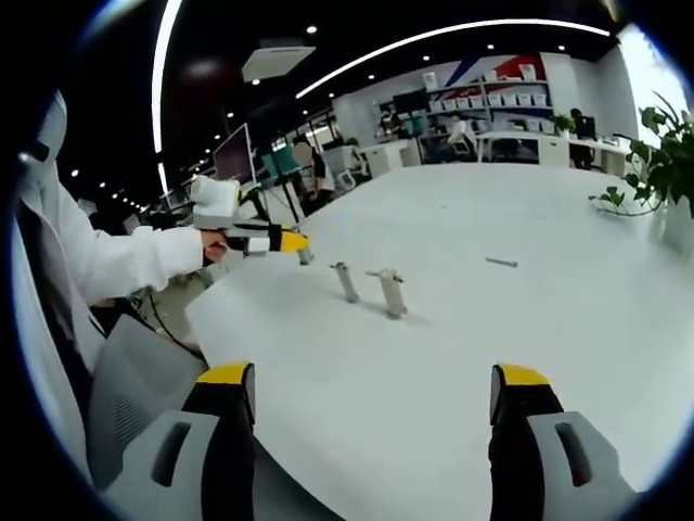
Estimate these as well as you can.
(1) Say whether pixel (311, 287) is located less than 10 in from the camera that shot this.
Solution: No
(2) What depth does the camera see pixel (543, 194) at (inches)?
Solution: 18.2 in
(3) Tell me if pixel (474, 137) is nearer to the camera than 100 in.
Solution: No
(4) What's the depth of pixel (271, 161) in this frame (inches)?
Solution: 70.9 in
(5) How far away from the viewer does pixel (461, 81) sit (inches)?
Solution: 138.5 in
